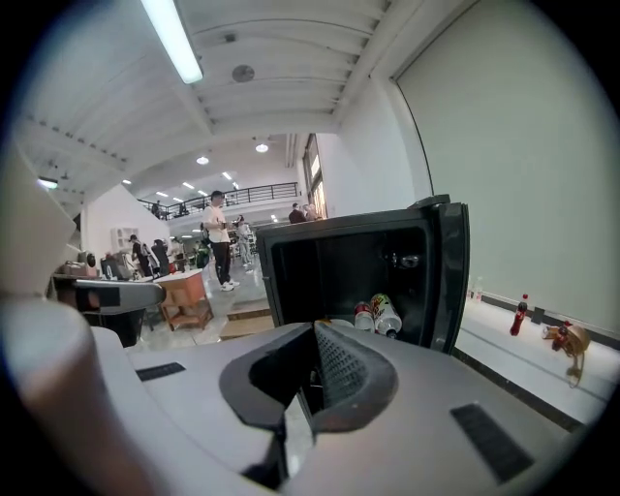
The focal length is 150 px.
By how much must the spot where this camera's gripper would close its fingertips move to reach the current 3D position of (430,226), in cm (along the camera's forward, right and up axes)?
(15.9, 26.0, 10.4)

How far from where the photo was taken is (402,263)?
338mm

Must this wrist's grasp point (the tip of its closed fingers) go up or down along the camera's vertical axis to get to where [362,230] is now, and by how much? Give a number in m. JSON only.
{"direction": "up", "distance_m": 0.096}

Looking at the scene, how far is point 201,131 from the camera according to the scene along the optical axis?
5.606 feet

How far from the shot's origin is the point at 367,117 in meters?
1.49

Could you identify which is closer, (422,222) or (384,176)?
(422,222)

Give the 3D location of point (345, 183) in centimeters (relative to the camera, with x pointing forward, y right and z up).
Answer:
(253.4, 59.5, 122.0)

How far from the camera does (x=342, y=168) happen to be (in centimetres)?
252.5

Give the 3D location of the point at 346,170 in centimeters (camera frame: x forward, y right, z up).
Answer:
(240.2, 59.4, 140.8)

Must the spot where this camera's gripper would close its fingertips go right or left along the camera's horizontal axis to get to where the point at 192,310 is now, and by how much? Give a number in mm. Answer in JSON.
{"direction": "left", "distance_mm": 1971}

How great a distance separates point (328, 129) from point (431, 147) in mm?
1930

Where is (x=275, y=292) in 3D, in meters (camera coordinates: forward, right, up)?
(0.383, -0.101, -0.115)

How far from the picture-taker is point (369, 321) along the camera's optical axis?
479 millimetres

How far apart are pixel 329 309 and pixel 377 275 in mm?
277

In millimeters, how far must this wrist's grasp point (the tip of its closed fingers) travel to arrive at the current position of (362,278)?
561

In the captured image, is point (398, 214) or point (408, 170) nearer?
point (398, 214)

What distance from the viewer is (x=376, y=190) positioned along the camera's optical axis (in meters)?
1.75

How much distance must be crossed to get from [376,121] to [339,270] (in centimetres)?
194.0

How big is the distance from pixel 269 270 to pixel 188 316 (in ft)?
9.06

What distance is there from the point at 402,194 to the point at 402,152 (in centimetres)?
43.2

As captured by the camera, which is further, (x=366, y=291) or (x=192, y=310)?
(x=192, y=310)

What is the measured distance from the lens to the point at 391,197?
4.930ft

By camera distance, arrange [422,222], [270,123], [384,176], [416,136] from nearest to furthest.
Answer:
[422,222]
[416,136]
[384,176]
[270,123]

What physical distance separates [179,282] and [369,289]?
251.7 cm

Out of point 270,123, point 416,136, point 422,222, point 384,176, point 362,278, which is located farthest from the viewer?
point 270,123

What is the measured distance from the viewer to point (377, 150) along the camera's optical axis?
1530 millimetres

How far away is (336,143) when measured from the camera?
2.53 metres
